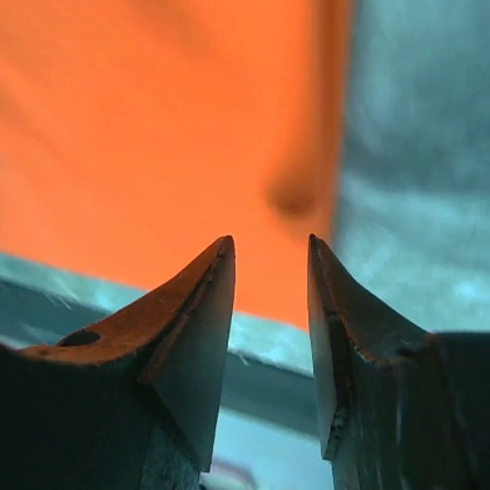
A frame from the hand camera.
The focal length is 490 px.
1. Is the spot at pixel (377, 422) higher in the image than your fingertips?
No.
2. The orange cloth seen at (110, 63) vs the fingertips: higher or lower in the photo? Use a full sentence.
The orange cloth seen at (110, 63) is higher in the photo.
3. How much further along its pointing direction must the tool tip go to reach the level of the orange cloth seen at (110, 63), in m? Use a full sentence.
The forward offset of the orange cloth seen at (110, 63) from the gripper's fingertips along the gripper's axis is 0.042 metres.
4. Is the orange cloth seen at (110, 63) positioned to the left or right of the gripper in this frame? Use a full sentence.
To line up with the orange cloth seen at (110, 63), the gripper must shift left.
